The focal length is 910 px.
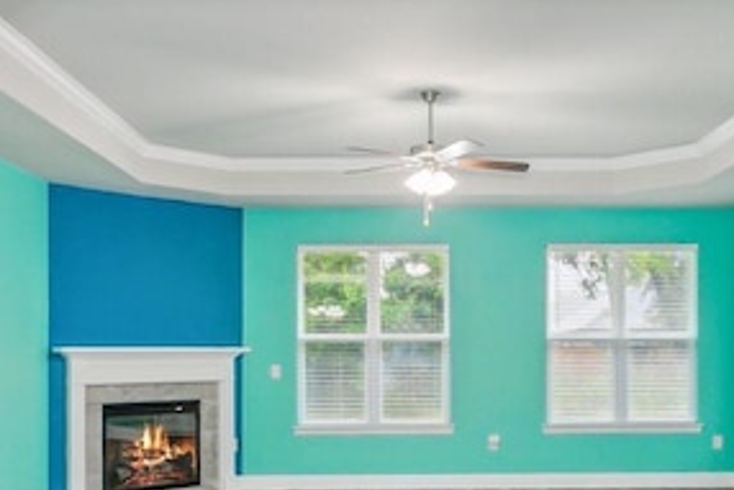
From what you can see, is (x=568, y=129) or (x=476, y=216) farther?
(x=476, y=216)

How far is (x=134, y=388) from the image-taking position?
26.4ft

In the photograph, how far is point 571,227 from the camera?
8467mm

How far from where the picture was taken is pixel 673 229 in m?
8.34

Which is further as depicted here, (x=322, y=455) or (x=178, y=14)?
(x=322, y=455)

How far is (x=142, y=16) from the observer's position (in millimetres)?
4742

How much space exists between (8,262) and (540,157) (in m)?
4.13

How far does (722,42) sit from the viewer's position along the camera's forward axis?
464 centimetres

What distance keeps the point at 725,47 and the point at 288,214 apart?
4857 millimetres

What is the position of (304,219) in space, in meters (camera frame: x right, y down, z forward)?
(-0.55, -0.22, 8.73)

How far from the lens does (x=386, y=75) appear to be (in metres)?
5.51

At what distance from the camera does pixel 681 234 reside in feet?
27.3

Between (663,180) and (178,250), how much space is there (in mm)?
4240

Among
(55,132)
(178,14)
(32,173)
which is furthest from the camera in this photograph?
(32,173)

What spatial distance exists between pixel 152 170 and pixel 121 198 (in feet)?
2.25

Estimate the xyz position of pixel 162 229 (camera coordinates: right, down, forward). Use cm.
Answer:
(-171, -11, 839)

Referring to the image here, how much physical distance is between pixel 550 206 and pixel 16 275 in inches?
173

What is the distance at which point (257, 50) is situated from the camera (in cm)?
517

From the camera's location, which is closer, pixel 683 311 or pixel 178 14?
pixel 178 14

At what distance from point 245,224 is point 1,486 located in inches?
120

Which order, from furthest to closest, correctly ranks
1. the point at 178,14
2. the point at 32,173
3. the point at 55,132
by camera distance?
1. the point at 32,173
2. the point at 55,132
3. the point at 178,14

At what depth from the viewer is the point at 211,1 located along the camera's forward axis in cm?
450

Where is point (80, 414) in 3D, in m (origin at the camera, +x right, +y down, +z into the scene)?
(-2.26, 1.39, 7.80)
